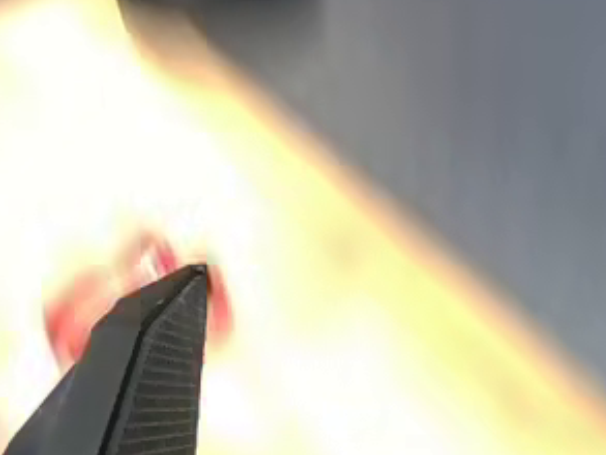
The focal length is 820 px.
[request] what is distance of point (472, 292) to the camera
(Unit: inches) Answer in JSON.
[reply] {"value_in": 15.2}
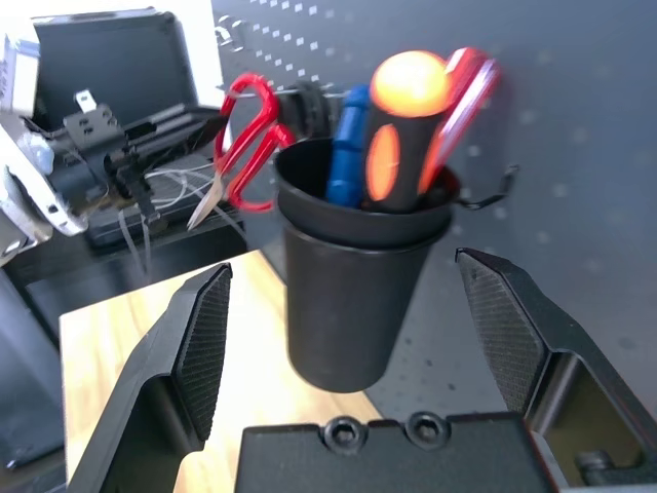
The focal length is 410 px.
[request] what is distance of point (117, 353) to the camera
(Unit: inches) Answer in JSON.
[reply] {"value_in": 18.0}
